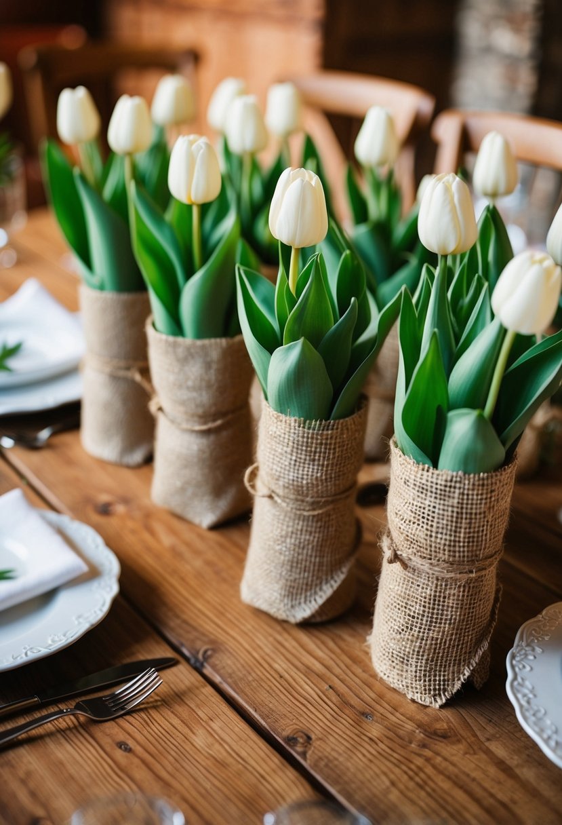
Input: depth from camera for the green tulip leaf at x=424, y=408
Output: 89.0 cm
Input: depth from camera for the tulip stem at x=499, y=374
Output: 84.8 cm
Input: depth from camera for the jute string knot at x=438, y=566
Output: 90.5 cm
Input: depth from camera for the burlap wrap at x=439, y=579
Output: 91.0 cm
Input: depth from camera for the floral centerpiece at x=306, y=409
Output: 94.2 cm
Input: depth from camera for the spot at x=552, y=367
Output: 88.8 cm
